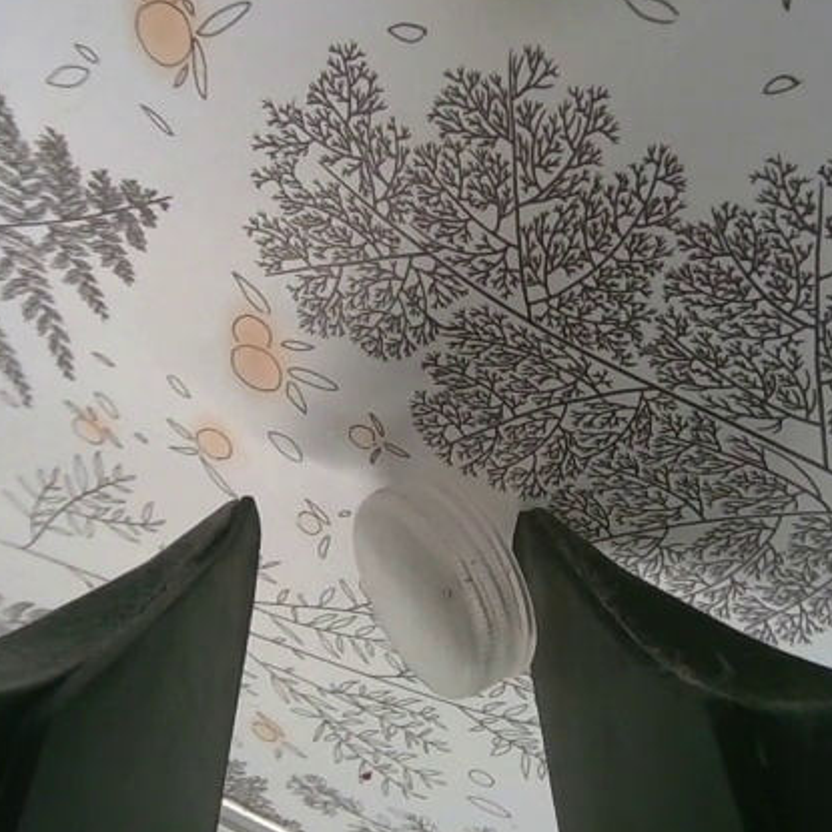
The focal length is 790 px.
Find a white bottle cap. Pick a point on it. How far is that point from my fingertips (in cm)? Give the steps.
Where the fingertips would meet: at (385, 519), depth ≈ 14.9 cm
White bottle cap: at (442, 582), depth ≈ 14.9 cm
Ahead = object depth - fingertip depth = 14.9 - 14.9 = 0.0 cm
Right of the fingertips ≈ 1.1 cm
Down from the fingertips ≈ 1.2 cm
Total distance = sqrt(ahead^2 + right^2 + down^2) = sqrt(0.0^2 + 1.1^2 + 1.2^2) = 1.6 cm
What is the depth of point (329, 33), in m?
0.116
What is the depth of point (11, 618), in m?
0.237
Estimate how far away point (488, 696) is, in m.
0.180
